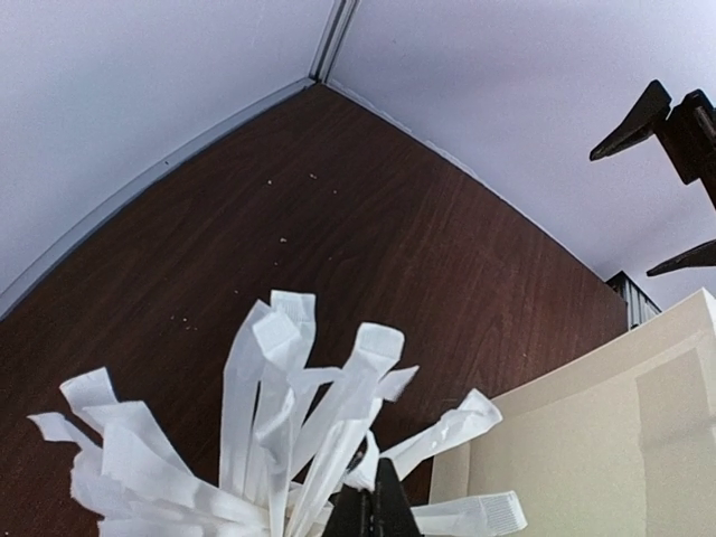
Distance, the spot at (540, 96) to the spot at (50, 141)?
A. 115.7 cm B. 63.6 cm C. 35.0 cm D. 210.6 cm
B. 63.6 cm
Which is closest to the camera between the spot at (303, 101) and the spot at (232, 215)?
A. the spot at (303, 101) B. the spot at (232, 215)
B. the spot at (232, 215)
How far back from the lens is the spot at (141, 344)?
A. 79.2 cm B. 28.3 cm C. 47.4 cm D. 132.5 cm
B. 28.3 cm
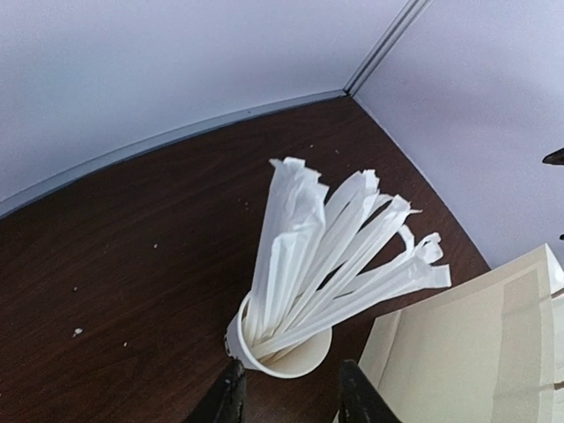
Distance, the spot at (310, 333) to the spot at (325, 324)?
1.7 cm
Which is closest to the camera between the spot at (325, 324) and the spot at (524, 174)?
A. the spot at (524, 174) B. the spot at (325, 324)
B. the spot at (325, 324)
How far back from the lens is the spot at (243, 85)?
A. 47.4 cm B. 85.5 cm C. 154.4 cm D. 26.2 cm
A. 47.4 cm
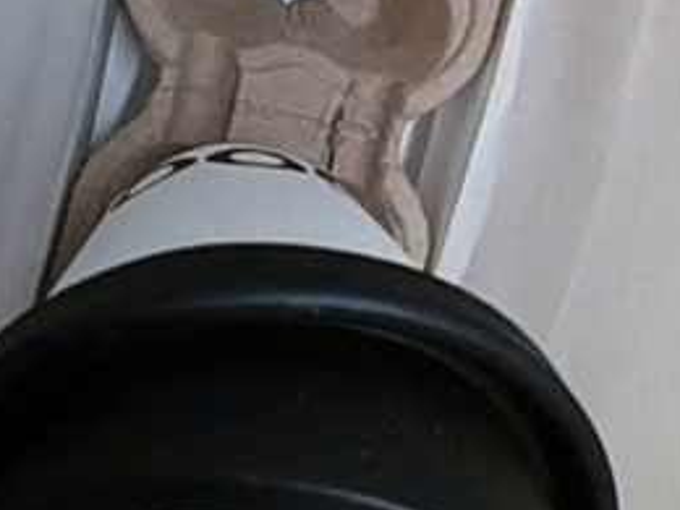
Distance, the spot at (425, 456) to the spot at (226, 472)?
1.9 cm
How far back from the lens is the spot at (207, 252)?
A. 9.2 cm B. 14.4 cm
A. 9.2 cm
